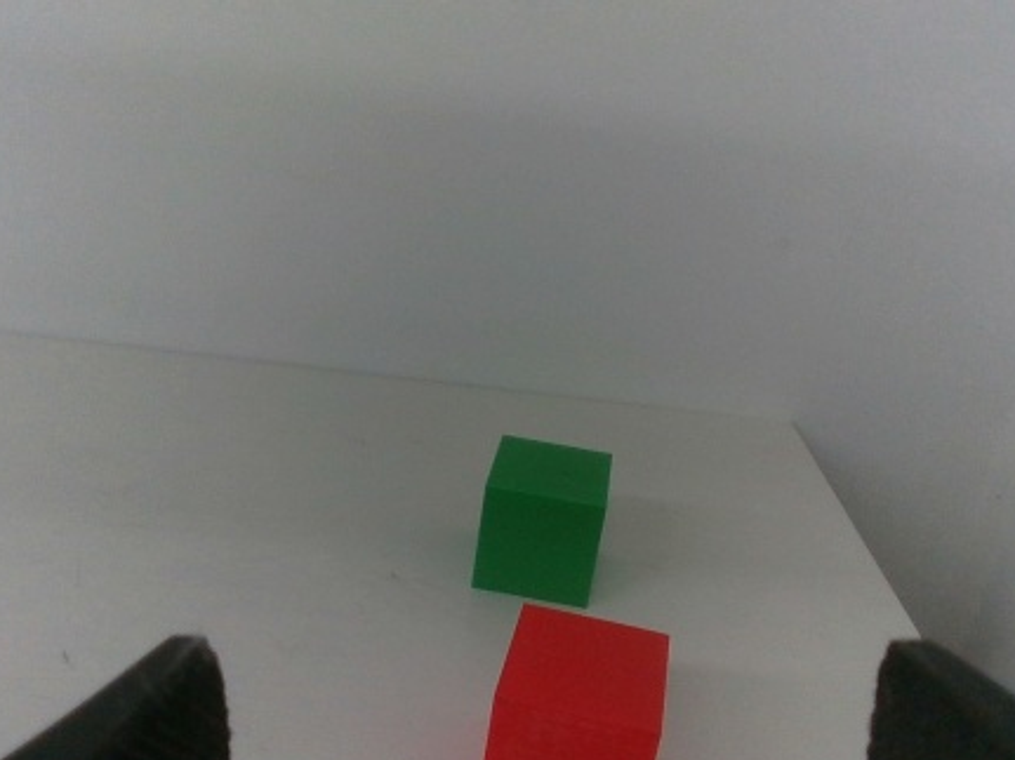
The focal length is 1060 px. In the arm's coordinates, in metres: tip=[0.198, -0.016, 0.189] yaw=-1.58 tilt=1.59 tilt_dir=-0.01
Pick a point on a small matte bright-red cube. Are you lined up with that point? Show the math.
Small matte bright-red cube: at (571, 728)
Spot straight below the gripper: below the picture
Error right in the picture ≈ 0.026 m
Error up in the picture ≈ 0.162 m
Picture right, in the arm's axes = (cos(yaw), sin(yaw)) = (cos(-1.58), sin(-1.58)) = (-0.009, -1.000)
Picture up, in the arm's axes = (-sin(yaw), cos(yaw)) = (1.000, -0.009)
Move = error right * picture right + error up * picture up = 0.026 * (-0.009, -1.000) + 0.162 * (1.000, -0.009) = (0.162, -0.027) m
New position = tip + move = (0.198, -0.016) + (0.162, -0.027) = (0.360, -0.043) m
Length of the move = sqrt(0.162^2 + (-0.027)^2) = 0.164 m
Lined up (within 0.02 m)? 0.164 >= 0.02, so no
